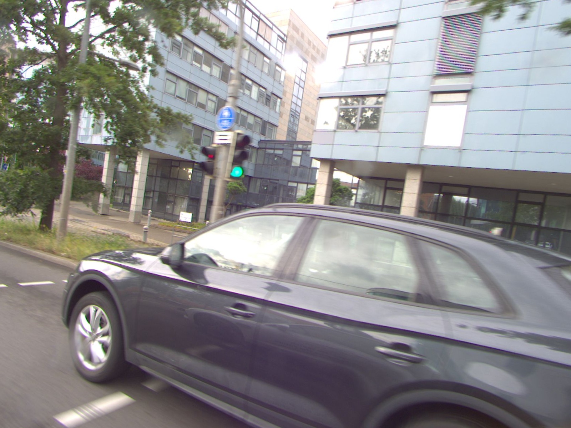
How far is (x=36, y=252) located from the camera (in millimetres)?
8295

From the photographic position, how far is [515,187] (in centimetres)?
2020

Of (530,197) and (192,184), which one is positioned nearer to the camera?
(530,197)

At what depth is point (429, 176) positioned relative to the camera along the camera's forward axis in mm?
20386

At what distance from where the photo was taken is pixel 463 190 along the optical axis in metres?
22.8

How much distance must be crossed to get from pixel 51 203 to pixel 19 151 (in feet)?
5.78

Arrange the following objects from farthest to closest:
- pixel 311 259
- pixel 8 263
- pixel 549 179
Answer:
pixel 549 179
pixel 8 263
pixel 311 259

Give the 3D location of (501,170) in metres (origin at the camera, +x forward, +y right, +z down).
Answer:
(15.49, 9.38, -1.81)

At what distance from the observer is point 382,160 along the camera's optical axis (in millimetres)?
18009

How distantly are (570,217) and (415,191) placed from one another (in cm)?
1196

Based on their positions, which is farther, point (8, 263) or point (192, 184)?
point (192, 184)

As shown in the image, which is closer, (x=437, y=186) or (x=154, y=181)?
(x=437, y=186)

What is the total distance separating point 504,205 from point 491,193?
0.94 m

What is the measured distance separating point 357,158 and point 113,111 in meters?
12.4

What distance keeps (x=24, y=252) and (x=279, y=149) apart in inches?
1296

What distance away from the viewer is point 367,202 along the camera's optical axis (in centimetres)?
2671

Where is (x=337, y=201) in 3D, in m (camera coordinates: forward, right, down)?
(26.72, 3.94, -0.92)

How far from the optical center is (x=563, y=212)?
22.1 metres

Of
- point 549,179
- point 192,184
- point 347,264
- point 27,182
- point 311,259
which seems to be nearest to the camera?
point 311,259

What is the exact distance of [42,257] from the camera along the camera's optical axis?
319 inches

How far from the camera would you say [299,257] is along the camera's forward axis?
89.9 inches

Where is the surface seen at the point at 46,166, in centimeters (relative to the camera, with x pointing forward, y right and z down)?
(1154, -788, -152)

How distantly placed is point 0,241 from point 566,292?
11.9 m
